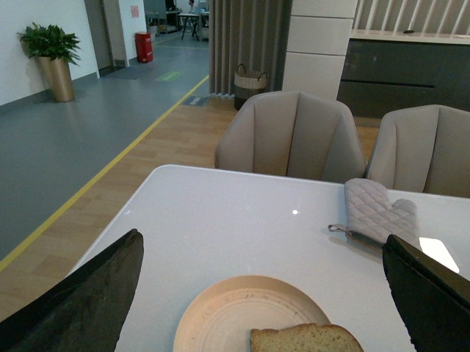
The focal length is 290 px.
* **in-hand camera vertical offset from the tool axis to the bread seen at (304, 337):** down: 302 millimetres
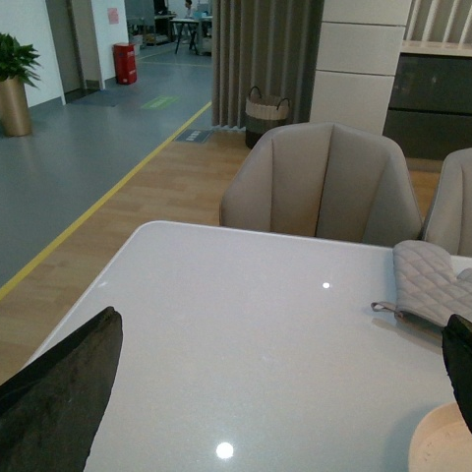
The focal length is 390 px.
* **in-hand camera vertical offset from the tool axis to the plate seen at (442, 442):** down: 335 millimetres
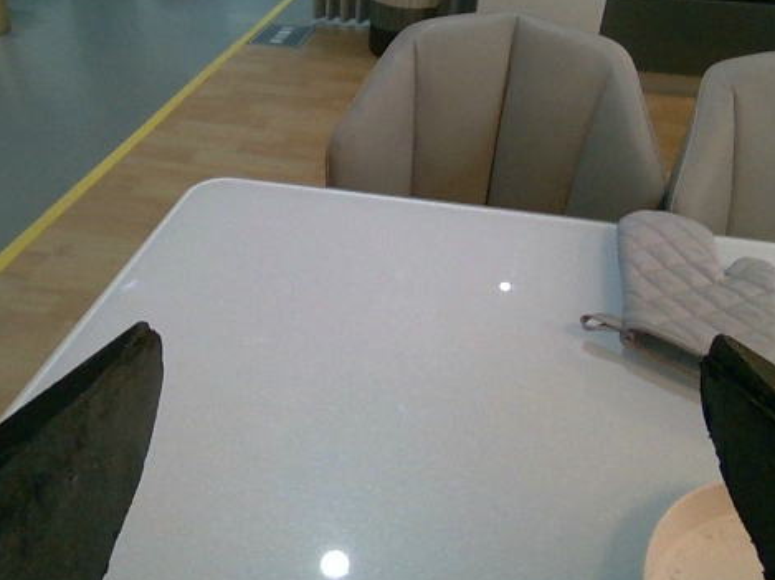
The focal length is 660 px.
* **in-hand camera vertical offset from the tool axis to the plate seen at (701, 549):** down: 335 millimetres
